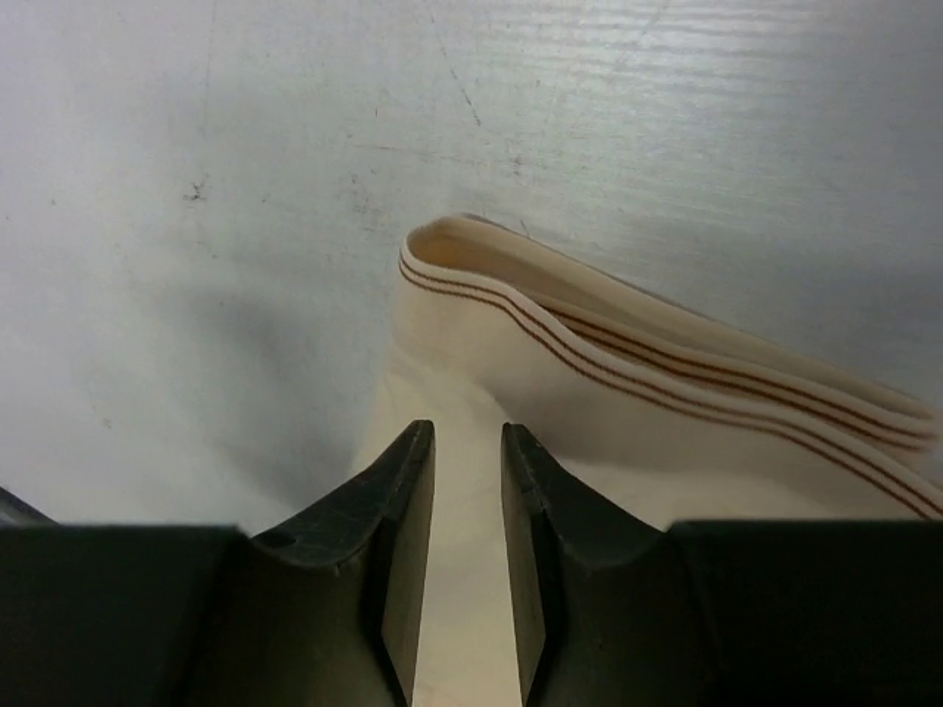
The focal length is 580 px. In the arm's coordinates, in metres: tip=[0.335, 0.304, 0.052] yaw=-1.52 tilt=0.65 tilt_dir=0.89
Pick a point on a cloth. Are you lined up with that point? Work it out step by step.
Cloth: at (682, 416)
Where the gripper would land, going straight down: (525, 363)
Gap right in the picture ~ 0.050 m
Gap up in the picture ~ -0.002 m
Picture right, in the arm's axes = (cos(yaw), sin(yaw)) = (cos(-1.52), sin(-1.52)) = (0.051, -0.999)
Picture up, in the arm's axes = (-sin(yaw), cos(yaw)) = (0.999, 0.051)
Move = gap right * picture right + gap up * picture up = 0.050 * (0.051, -0.999) + (-0.002) * (0.999, 0.051) = (0.001, -0.050) m
Goal = tip + move = (0.335, 0.304) + (0.001, -0.050) = (0.336, 0.254) m
Distance to move = sqrt(0.001**2 + (-0.050)**2) = 0.050 m
Lined up (within 0.02 m)? 0.050 >= 0.02, so no
